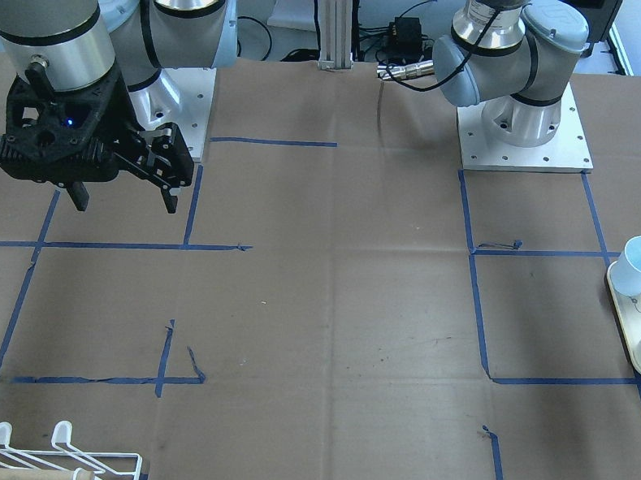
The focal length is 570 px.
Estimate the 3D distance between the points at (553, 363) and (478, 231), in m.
0.27
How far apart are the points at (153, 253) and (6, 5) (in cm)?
59.5
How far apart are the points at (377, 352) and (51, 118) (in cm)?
55.9
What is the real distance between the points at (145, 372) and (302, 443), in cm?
26.1
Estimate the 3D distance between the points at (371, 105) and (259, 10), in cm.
151.5
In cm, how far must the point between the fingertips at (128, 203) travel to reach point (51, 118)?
17.3
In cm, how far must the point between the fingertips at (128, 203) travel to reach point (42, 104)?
17.6
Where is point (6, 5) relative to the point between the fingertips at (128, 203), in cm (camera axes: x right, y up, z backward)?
1.4, 9.7, 22.1
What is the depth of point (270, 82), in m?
1.17
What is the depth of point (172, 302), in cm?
90.9
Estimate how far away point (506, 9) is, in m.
0.83
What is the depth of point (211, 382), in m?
0.84
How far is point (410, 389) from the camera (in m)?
0.85
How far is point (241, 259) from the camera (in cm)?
95.3
